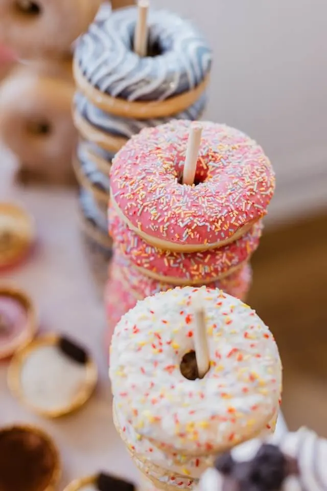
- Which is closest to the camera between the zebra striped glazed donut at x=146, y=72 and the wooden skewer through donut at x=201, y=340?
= wooden skewer through donut
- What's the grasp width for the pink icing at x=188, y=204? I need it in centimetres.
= 9.3
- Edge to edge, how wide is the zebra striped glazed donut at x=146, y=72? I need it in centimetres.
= 8.9
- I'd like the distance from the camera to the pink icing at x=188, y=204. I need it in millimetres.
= 504
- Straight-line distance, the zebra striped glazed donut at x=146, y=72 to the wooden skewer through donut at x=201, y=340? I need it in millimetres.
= 211
